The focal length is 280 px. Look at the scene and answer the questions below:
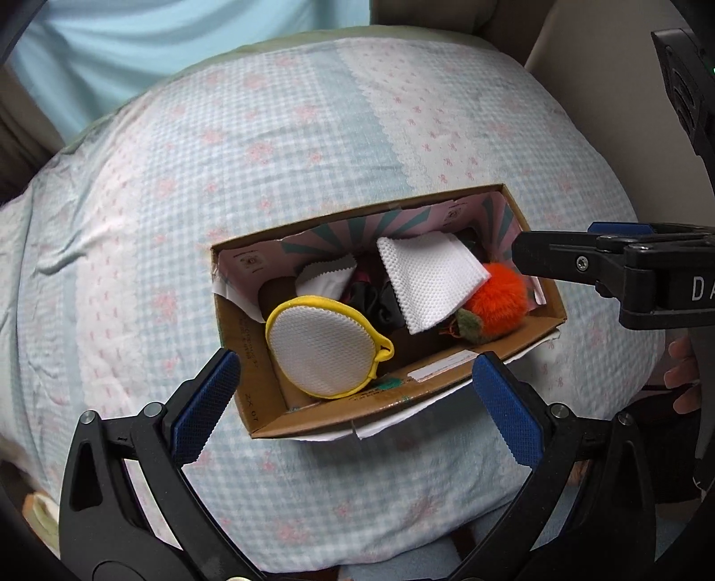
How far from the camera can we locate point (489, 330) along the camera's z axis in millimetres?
238

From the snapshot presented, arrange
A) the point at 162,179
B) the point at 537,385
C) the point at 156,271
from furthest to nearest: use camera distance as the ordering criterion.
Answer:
1. the point at 162,179
2. the point at 156,271
3. the point at 537,385

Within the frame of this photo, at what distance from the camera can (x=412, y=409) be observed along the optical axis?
7.78 inches

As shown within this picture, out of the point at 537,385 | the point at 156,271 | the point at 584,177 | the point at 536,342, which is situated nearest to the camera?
the point at 536,342

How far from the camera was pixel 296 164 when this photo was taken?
372 millimetres

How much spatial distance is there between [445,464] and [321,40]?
841 mm

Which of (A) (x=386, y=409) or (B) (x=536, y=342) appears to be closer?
(A) (x=386, y=409)

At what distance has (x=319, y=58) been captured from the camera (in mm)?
454

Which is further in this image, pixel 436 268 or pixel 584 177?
pixel 584 177

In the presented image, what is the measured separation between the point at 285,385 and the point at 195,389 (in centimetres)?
21.9

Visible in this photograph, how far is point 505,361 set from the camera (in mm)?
209

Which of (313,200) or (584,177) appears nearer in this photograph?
(313,200)

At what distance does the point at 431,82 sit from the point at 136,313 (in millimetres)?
658

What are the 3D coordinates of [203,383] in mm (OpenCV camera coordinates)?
(-58, 41, 85)

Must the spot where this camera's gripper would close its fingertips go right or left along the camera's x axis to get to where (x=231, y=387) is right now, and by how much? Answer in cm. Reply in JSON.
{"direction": "left", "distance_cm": 5.5}

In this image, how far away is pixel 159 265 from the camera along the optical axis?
318 millimetres

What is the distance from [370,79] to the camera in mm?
436

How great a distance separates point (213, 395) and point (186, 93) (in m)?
0.645

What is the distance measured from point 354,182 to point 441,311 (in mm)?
216

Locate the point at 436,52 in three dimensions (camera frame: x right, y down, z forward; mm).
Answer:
(192, -538, 487)

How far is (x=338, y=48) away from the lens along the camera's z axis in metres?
0.467

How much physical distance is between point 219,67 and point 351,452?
761 millimetres

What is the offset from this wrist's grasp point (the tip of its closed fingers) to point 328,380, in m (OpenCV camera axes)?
(-0.027, 0.063, 0.107)

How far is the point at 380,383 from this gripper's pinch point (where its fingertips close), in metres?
0.147

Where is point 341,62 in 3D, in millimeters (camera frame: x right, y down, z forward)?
(-34, -443, 452)

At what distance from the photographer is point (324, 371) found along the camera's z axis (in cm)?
23.4

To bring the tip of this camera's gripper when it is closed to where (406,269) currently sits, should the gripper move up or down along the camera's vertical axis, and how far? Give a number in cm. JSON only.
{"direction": "up", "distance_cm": 3.9}
